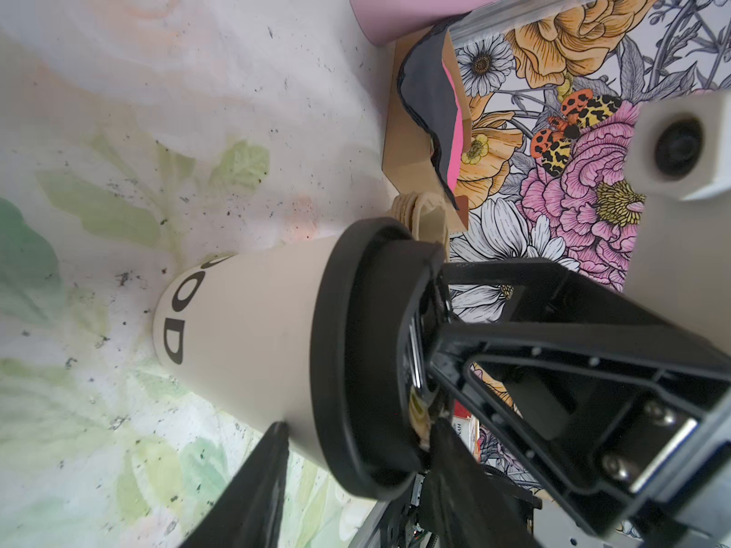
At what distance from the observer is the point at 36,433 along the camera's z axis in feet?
0.346

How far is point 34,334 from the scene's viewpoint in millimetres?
104

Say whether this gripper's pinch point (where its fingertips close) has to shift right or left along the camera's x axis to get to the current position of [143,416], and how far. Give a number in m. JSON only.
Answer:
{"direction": "left", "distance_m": 0.097}

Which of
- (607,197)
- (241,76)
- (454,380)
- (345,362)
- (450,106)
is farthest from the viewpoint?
(607,197)

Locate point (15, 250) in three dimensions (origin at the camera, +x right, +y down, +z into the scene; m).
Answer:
(-0.115, -0.007, 0.099)

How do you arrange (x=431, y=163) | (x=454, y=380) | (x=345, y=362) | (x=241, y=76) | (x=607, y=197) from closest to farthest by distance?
1. (x=345, y=362)
2. (x=454, y=380)
3. (x=241, y=76)
4. (x=431, y=163)
5. (x=607, y=197)

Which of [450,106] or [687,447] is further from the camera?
[450,106]

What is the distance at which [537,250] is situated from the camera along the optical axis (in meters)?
0.648

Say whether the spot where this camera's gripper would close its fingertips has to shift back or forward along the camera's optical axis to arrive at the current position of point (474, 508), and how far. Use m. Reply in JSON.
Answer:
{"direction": "back", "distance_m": 0.032}

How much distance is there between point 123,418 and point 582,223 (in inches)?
28.58

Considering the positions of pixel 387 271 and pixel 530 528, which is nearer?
pixel 387 271

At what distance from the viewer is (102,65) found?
0.388 ft

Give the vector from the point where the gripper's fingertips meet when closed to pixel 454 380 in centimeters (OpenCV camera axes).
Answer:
(3.0, -1.5, 0.7)

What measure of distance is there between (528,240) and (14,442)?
2.395 feet

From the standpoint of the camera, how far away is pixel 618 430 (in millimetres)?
105

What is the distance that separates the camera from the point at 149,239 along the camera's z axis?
134 millimetres

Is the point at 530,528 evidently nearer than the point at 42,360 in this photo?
No

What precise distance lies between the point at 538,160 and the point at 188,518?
73.3 centimetres

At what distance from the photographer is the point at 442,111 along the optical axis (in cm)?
40.0

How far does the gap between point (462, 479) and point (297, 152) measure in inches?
8.09

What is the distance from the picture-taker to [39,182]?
0.104m

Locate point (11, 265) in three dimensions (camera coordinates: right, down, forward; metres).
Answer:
(-0.115, -0.003, 0.099)

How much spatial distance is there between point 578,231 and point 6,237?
744 millimetres

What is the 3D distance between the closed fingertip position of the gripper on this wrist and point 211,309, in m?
0.069

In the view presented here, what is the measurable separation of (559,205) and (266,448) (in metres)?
0.704

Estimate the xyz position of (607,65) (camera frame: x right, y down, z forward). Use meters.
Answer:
(0.452, -0.364, 0.567)

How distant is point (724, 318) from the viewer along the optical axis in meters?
0.099
